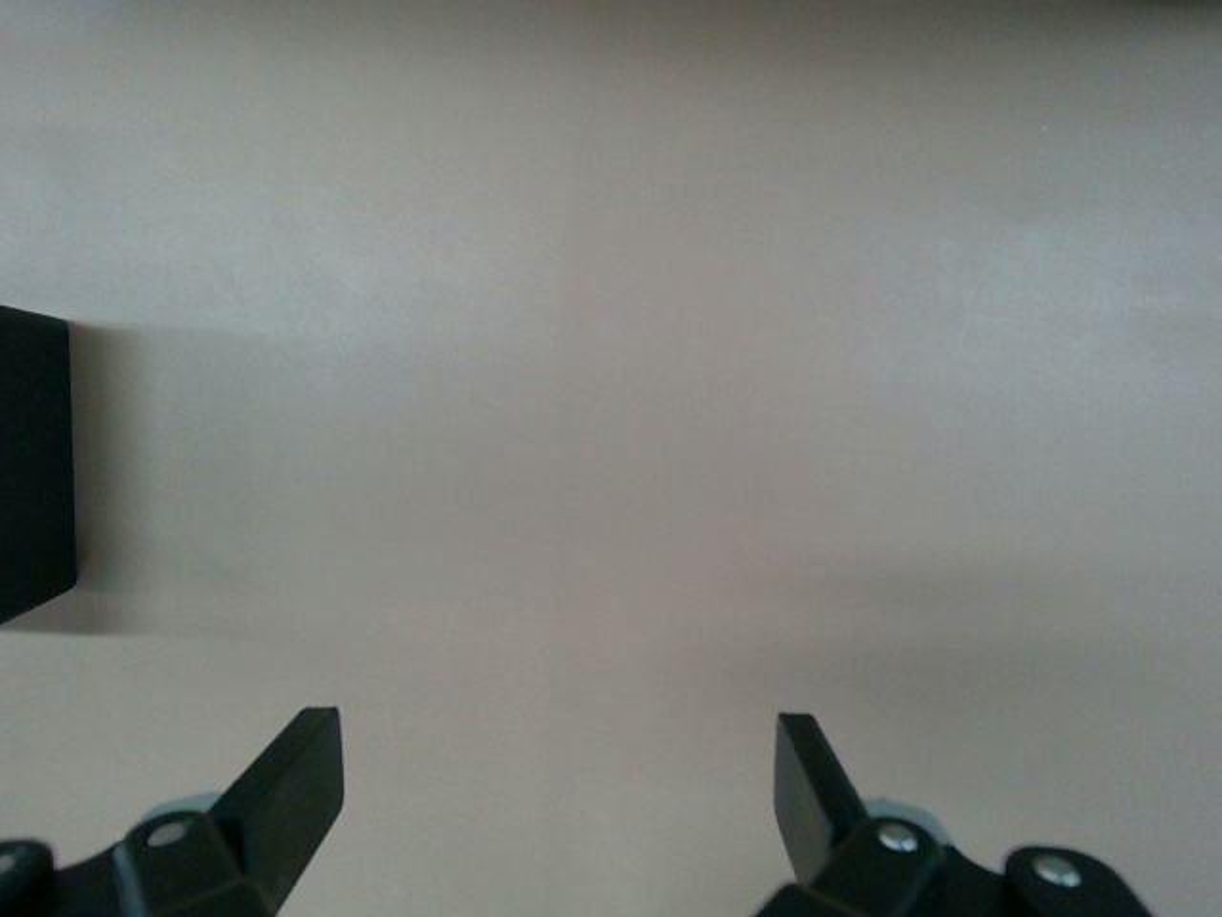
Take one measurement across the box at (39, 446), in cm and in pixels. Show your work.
Real span ≈ 21.7 cm
Edge pixels: (39, 314), (39, 604)
Apparent span = 604 - 314 = 290 px
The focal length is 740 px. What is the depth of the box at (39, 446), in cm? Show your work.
Distance from the camera = focal length * real span / apparent span = 740 * 21.7 / 290 = 55.4 cm
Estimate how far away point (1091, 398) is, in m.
0.578
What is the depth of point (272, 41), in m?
0.556
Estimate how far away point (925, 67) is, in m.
0.554
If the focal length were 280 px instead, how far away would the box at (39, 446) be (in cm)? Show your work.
Distance from the camera = focal length * real span / apparent span = 280 * 21.7 / 290 = 21.0 cm
